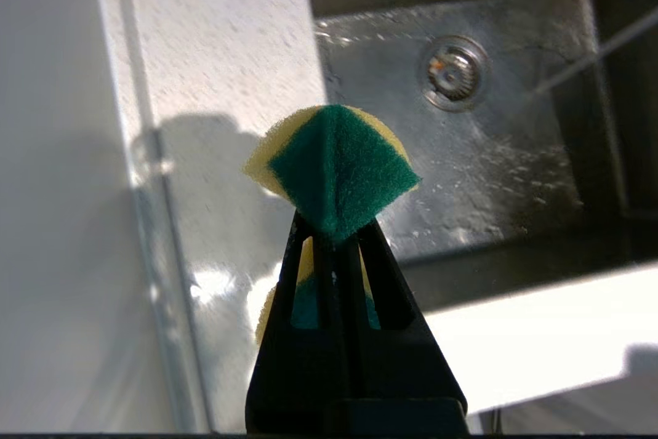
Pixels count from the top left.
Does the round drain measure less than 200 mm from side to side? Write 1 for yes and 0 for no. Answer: 1
